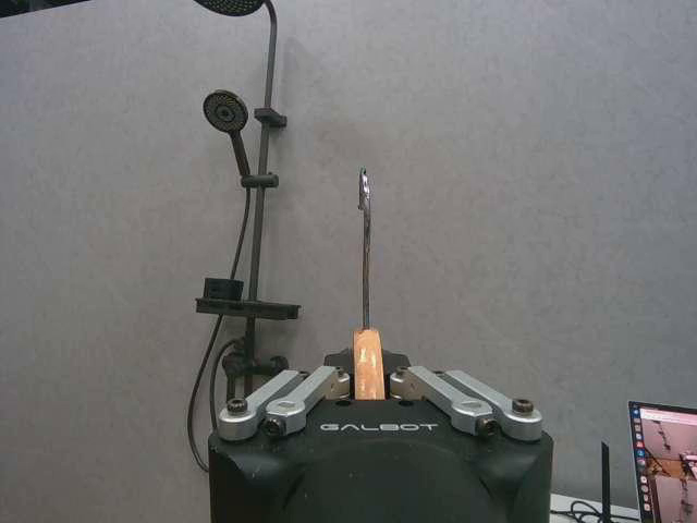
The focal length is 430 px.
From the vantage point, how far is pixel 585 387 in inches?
38.21

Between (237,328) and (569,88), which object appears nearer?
(569,88)

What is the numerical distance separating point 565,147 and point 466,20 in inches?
16.91

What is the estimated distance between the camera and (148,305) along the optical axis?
1377mm

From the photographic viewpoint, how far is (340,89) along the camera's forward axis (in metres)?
1.215

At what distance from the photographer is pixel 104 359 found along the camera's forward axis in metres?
1.420

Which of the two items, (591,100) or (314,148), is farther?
(314,148)

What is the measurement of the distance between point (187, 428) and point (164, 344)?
0.879ft

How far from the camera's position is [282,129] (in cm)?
126.8

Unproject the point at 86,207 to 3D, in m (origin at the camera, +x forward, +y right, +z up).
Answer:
(1.495, -0.903, 0.199)

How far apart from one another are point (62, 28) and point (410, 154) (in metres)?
1.441

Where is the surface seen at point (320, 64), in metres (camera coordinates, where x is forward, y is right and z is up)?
(1.241, -0.064, 0.582)

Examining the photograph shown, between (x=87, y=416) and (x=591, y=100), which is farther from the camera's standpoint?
(x=87, y=416)

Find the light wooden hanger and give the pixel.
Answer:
(366, 364)

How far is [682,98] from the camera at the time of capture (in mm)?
949

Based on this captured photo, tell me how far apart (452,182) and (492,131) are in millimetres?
160

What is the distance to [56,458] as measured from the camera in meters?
1.454

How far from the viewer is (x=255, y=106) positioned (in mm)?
1301
